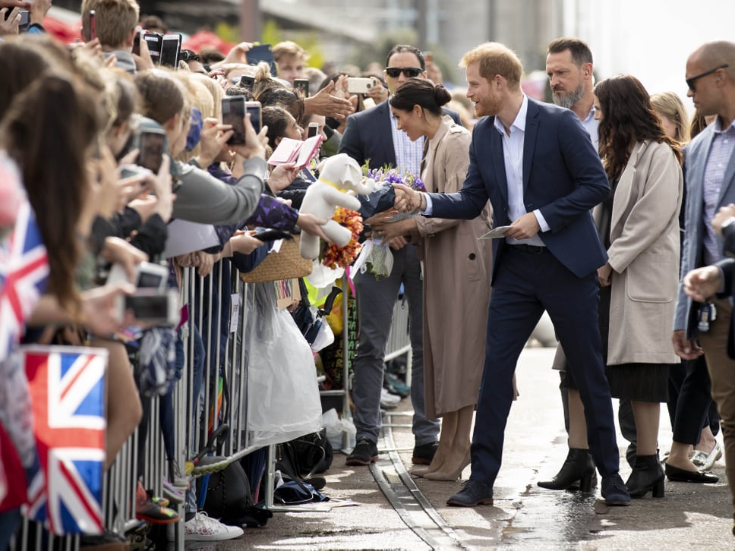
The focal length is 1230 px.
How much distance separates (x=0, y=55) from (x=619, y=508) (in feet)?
14.5

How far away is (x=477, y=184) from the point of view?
7037mm

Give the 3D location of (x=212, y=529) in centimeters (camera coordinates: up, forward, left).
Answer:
(-120, 579, 73)

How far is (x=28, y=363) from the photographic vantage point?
3.34m

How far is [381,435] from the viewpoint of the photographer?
30.1ft

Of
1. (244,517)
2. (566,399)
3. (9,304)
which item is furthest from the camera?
(566,399)

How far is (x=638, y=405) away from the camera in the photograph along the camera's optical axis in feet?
23.2

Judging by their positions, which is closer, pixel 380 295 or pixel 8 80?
pixel 8 80

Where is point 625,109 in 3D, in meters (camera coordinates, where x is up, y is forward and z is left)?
(0.96, 7.13, -1.50)

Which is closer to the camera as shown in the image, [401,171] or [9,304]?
[9,304]

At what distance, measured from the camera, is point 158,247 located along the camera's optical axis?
4205 millimetres

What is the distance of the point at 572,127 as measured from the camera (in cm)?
661

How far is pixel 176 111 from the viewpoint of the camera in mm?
4674

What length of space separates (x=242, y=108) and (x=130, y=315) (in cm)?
187

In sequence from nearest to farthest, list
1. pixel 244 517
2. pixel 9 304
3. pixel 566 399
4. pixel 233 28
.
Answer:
1. pixel 9 304
2. pixel 244 517
3. pixel 566 399
4. pixel 233 28

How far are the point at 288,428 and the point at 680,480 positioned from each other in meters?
2.64

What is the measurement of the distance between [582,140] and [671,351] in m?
1.40

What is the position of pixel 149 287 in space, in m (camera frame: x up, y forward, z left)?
(-0.04, 3.71, 0.66)

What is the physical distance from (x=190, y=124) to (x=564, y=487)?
3451 mm

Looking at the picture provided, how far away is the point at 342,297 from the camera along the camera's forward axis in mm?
8609

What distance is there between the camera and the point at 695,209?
18.7 ft

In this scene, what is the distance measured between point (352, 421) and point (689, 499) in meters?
2.80

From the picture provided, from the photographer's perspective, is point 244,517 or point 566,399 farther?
point 566,399
